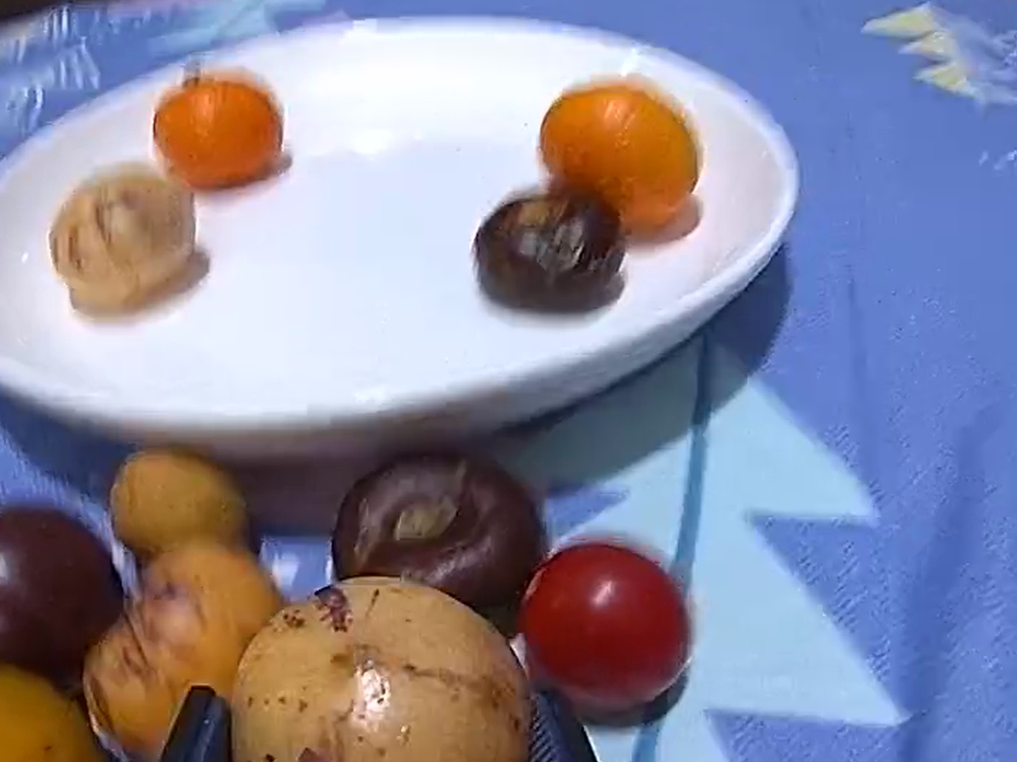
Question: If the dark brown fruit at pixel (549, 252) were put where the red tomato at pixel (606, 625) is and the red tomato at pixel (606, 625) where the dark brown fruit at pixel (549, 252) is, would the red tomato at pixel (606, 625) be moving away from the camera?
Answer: Yes.

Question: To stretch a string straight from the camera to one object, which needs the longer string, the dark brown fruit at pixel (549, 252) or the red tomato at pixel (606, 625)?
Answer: The dark brown fruit.

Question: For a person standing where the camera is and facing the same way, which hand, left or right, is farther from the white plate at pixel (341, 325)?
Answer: Right.

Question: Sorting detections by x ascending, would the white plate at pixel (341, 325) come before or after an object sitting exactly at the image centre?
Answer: Before.

